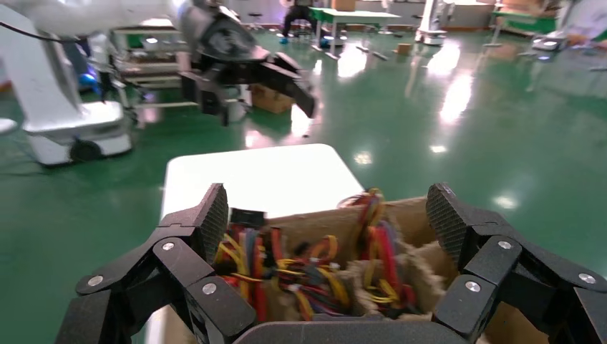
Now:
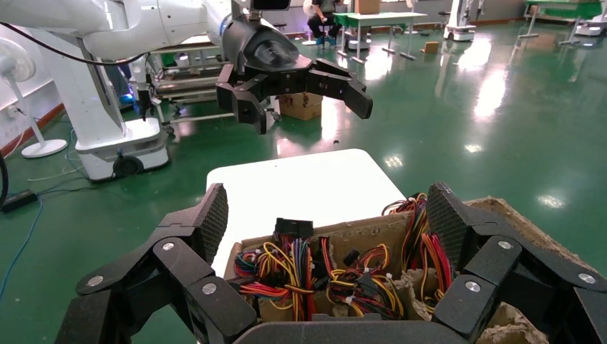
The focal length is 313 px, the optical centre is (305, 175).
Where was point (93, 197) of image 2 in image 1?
[44, 183]
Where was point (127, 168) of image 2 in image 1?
[83, 153]
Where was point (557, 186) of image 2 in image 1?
[510, 188]
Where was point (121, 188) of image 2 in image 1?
[77, 175]
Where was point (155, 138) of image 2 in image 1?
[117, 123]
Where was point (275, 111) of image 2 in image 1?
[246, 102]
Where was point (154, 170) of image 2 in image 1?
[114, 157]
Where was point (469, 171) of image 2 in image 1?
[431, 171]
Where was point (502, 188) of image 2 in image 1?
[461, 187]
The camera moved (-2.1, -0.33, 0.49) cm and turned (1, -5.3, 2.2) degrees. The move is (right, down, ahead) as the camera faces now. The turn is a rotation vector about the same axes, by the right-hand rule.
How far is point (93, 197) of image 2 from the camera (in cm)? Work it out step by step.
Same point in image 1: (44, 183)
Lens distortion: small
Without the rotation = (44, 183) rotated by (-1, 5.3, -2.2) degrees = (90, 197)
Parallax in x = 90 - 93 = -3 px, too small to triangulate
Estimated depth ≈ 192.9 cm
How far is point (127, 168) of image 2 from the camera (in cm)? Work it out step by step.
Same point in image 1: (83, 153)
Lens distortion: small
Without the rotation = (83, 153) rotated by (-1, 5.3, -2.2) degrees = (124, 167)
Parallax in x = 124 - 127 = -3 px, too small to triangulate
Estimated depth ≈ 204.9 cm
